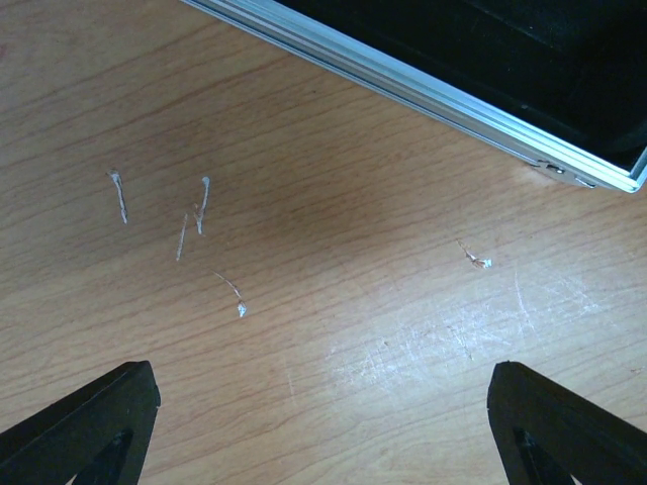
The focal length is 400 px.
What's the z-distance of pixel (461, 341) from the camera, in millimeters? around 149 mm
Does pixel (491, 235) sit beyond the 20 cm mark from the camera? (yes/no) no
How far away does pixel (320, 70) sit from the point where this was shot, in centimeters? around 13 cm
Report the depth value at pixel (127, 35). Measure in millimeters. around 128 mm
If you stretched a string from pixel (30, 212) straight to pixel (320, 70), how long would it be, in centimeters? around 11 cm
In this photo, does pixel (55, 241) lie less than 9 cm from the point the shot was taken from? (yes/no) no
